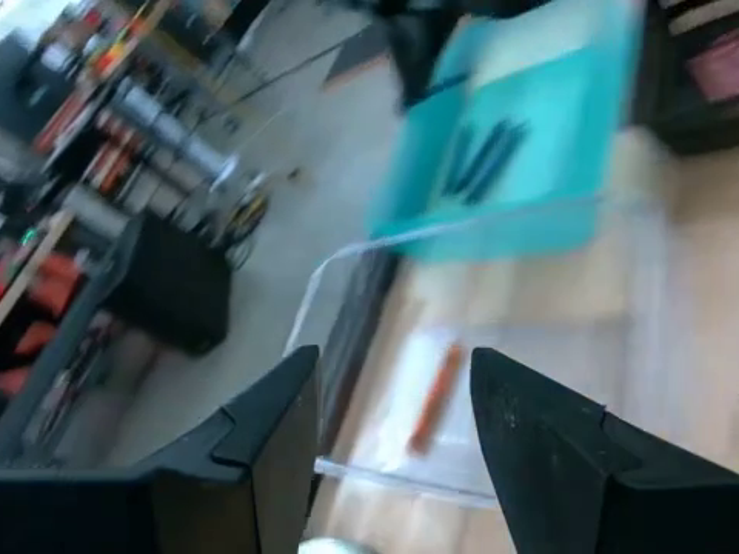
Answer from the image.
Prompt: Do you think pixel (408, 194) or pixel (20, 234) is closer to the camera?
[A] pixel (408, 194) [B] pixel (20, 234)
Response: [A] pixel (408, 194)

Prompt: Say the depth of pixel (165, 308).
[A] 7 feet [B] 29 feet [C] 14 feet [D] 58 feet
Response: [A] 7 feet

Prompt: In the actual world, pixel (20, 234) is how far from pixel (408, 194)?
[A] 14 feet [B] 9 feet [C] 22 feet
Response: [B] 9 feet

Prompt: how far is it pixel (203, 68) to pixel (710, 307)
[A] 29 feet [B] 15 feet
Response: [B] 15 feet

